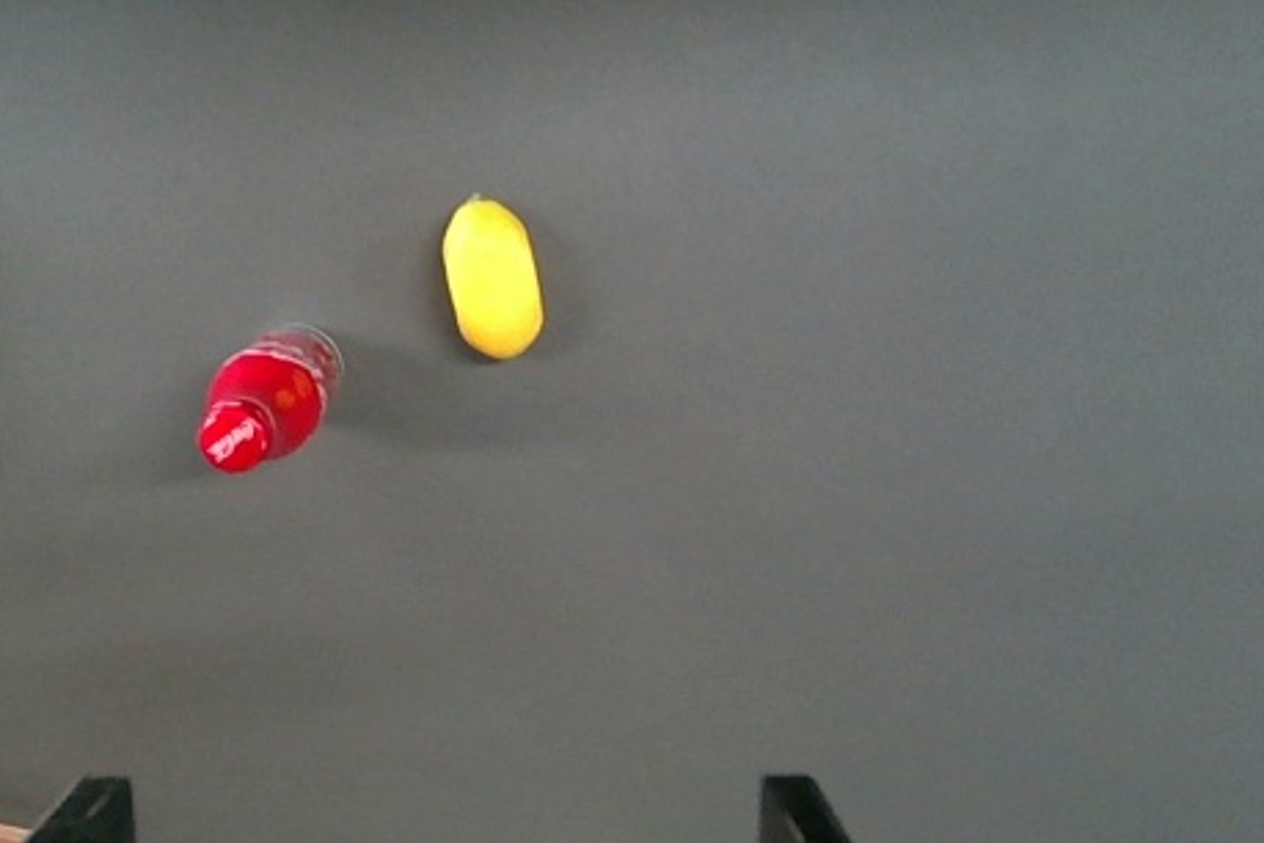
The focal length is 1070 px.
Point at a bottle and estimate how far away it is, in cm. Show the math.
Location: (274, 389)
Opposite edges: (229, 360), (307, 438)
Size in the image = √((307 - 229)² + (438 - 360)²) = 110 px
Physical size ≈ 5.2 cm
Depth = focal length · physical size / size in the image = 1070 · 5.2 / 110 = 50.6 cm
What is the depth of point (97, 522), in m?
0.603
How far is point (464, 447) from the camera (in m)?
0.614
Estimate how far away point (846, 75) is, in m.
0.592
